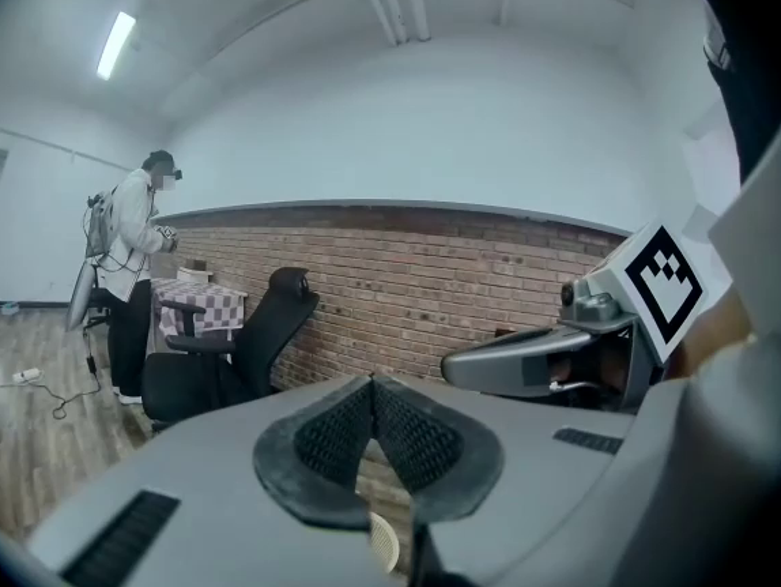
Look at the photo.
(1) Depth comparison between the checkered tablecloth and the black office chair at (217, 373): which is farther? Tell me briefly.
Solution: The checkered tablecloth.
